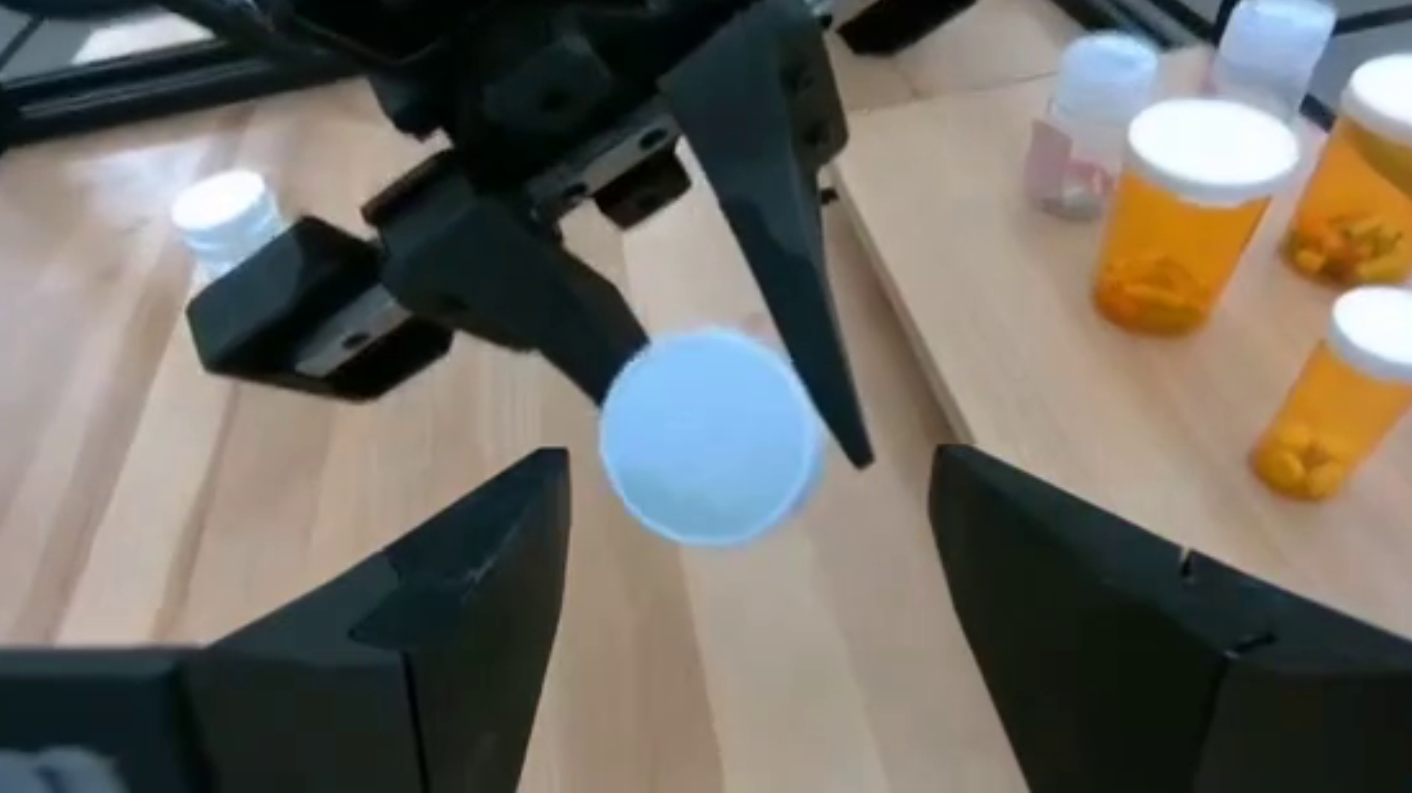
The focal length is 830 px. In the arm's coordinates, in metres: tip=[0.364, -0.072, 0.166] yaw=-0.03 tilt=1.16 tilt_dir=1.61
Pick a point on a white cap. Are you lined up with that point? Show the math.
White cap: at (707, 429)
Going straight down, the gripper lands at: (748, 474)
Offset right in the image ~ -0.004 m
Offset up in the image ~ 0.000 m
Image right, in the arm's axes = (cos(yaw), sin(yaw)) = (cos(-0.03), sin(-0.03)) = (1.000, -0.030)
Image up, in the arm's axes = (-sin(yaw), cos(yaw)) = (0.030, 1.000)
Move = offset right * image right + offset up * image up = -0.004 * (1.000, -0.030) + 0.000 * (0.030, 1.000) = (-0.004, 0.000) m
New position = tip + move = (0.364, -0.072) + (-0.004, 0.000) = (0.360, -0.072) m
Distance to move = sqrt((-0.004)**2 + 0.000**2) = 0.004 m
Lined up (within 0.02 m)? 0.004 < 0.02, so yes
